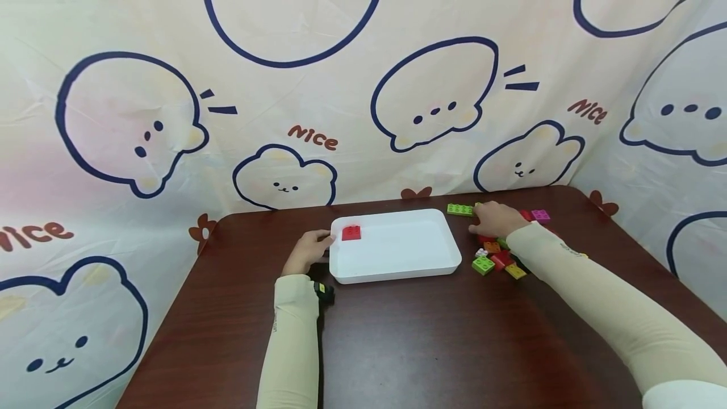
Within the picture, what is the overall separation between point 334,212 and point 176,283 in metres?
0.378

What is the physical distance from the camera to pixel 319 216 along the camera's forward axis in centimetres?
71.5

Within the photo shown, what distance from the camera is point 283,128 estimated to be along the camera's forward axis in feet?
1.844

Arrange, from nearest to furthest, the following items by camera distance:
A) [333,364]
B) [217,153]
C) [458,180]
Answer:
[333,364], [217,153], [458,180]

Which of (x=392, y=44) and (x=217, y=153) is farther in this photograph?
(x=217, y=153)

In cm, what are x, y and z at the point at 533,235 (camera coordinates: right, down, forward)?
(27.4, 5.6, 45.6)

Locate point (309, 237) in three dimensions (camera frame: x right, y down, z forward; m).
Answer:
(-0.123, 0.074, 0.553)

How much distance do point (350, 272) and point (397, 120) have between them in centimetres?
36.7

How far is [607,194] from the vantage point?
645mm

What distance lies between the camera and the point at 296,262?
49.4 centimetres

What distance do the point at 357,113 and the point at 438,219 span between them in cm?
31.3

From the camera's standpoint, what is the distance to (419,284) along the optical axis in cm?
54.6

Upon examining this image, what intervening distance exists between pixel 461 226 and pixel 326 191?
0.356 meters

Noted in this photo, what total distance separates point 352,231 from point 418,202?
0.740ft

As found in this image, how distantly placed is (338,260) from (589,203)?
663 millimetres

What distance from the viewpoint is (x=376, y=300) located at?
0.525 m

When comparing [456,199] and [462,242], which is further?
[456,199]

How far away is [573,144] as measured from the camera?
64.8 cm

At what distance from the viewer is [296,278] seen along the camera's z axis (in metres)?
0.461

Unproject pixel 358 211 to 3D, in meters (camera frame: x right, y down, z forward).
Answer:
(-0.032, 0.019, 0.728)

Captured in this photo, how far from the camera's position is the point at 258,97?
1.694ft

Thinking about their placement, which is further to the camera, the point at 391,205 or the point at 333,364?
the point at 391,205

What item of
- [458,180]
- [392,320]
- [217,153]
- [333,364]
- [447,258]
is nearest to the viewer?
[333,364]
